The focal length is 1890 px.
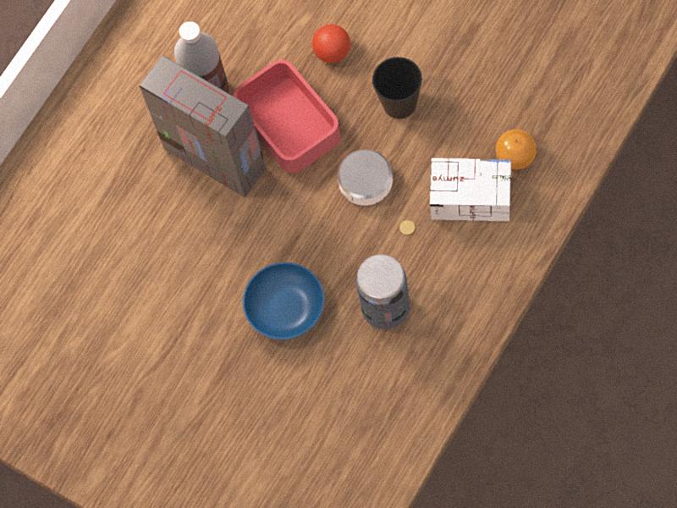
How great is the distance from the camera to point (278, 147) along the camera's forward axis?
301.3 cm

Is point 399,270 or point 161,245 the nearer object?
point 399,270

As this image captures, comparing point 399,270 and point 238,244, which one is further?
point 238,244

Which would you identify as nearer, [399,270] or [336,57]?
[399,270]

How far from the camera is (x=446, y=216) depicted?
2932mm

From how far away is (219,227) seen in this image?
2973mm

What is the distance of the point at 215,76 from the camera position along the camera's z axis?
2.954m

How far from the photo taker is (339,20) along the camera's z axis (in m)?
3.092

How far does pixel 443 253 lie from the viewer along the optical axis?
292.7cm

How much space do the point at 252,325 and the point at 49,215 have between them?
1.293ft

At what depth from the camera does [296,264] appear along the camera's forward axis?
290.3 centimetres

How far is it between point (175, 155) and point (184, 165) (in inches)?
0.85

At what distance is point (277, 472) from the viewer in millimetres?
2818

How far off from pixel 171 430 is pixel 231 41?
66.4 centimetres

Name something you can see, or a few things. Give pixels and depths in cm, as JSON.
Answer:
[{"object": "box", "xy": [470, 190], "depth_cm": 289.3}, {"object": "ball", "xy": [331, 43], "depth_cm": 301.1}]

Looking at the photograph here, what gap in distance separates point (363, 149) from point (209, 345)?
39.2 centimetres

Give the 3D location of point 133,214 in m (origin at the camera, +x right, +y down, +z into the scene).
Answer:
(-0.326, -0.062, 2.993)

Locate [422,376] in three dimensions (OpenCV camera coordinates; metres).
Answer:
(0.128, 0.185, 2.855)
